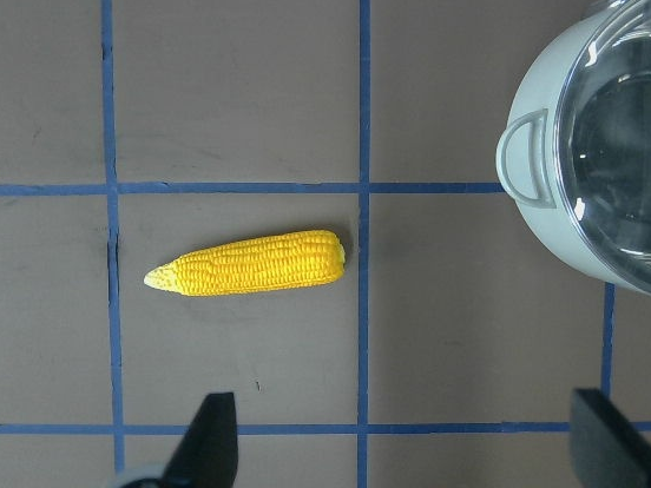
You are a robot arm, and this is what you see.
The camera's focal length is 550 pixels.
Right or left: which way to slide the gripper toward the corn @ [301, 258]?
left
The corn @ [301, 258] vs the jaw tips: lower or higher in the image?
higher
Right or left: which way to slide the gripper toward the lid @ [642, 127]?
right
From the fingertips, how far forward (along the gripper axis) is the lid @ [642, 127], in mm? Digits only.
326
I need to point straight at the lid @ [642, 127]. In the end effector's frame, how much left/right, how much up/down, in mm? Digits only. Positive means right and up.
[237, 93]
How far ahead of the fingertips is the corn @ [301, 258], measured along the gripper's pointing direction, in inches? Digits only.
12.4
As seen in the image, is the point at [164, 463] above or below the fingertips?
below
